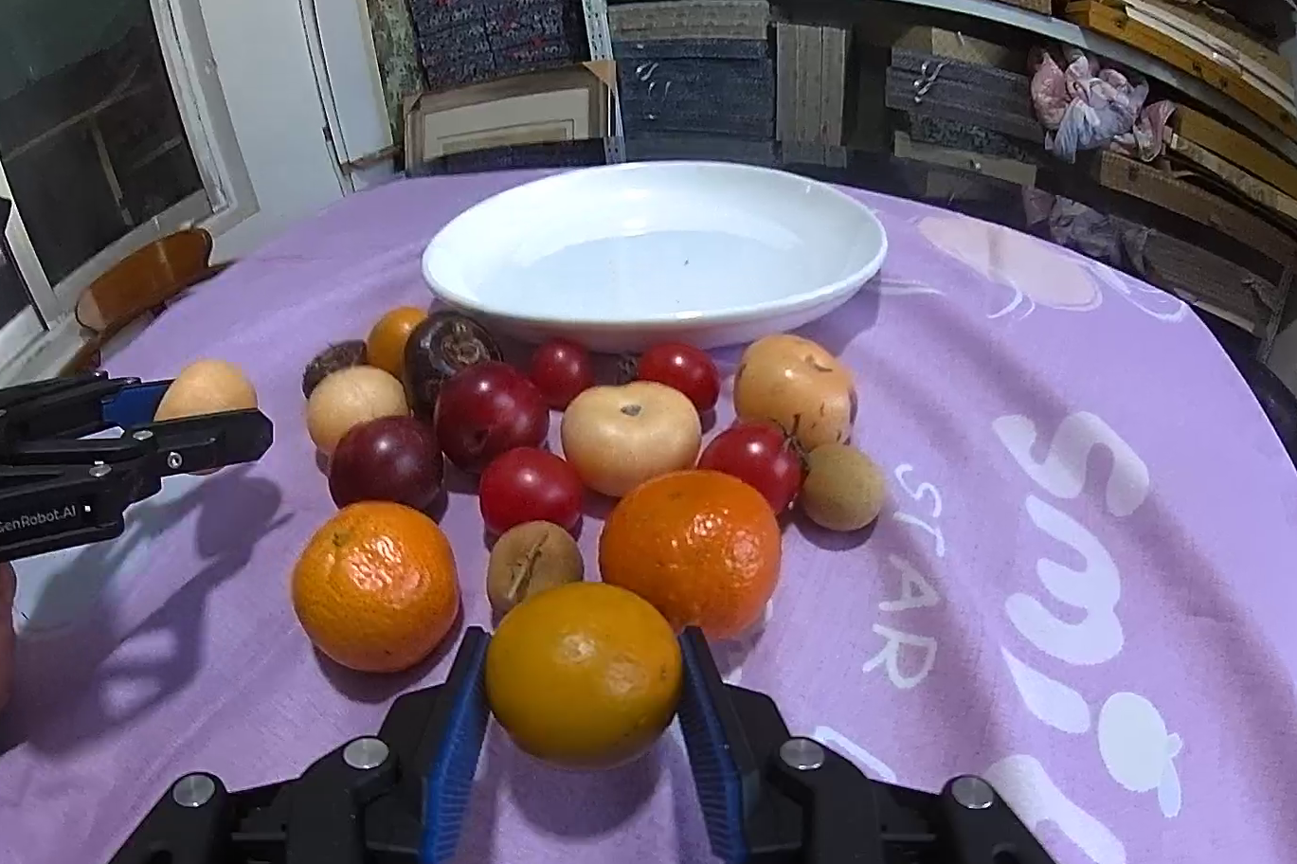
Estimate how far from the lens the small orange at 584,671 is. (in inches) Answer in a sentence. The camera is 3.9in from the small orange at 584,671.
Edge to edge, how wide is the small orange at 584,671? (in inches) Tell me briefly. About 1.5in, judging by the image.
